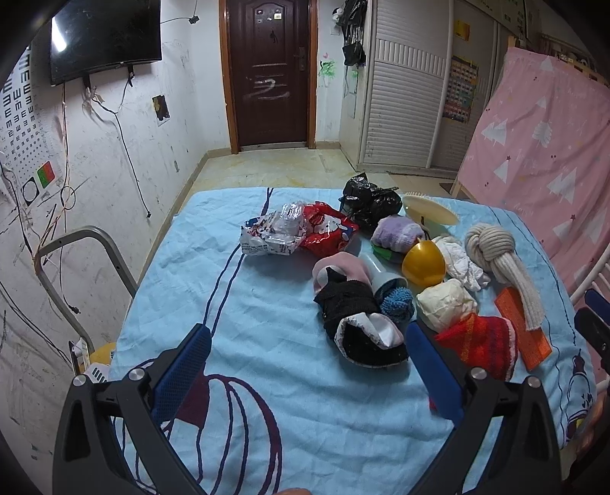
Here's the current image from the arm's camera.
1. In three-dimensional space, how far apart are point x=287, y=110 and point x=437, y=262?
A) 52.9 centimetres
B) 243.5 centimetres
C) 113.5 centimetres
B
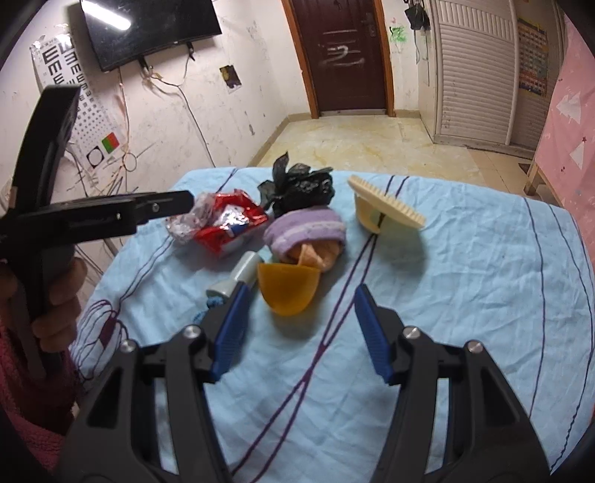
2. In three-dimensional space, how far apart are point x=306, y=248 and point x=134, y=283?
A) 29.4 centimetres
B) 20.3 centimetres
B
